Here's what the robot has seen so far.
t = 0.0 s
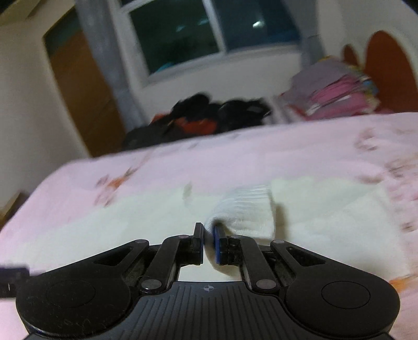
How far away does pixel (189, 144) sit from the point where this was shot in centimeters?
Pixel (189, 144) sits about 50.9 centimetres away.
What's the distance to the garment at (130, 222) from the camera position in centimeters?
Looks like 31.5 centimetres.
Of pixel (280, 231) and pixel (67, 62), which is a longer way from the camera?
I think pixel (67, 62).
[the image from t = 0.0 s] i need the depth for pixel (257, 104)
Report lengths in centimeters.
Looks like 119.7 centimetres.
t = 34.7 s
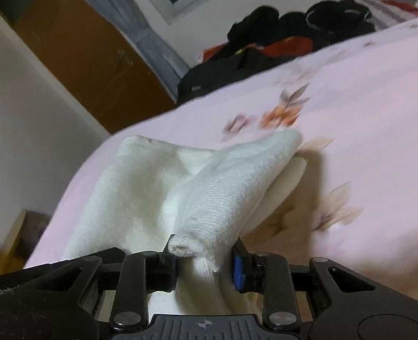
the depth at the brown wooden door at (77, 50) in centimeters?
Looks like 187.1 centimetres.
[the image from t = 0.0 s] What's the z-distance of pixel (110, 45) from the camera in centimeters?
Estimated at 137.7 centimetres.
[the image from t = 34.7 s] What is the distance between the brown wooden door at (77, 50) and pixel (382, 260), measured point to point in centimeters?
I'd say 236.9 centimetres.
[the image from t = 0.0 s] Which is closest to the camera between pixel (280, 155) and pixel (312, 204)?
Pixel (312, 204), by the look of it.
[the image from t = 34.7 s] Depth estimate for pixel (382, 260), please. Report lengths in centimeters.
Close to 15.6 centimetres.
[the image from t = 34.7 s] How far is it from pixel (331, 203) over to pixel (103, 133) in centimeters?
Roughly 259.3 centimetres in a straight line.
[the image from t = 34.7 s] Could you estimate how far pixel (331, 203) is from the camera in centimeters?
Roughly 21.7 centimetres from the viewpoint.
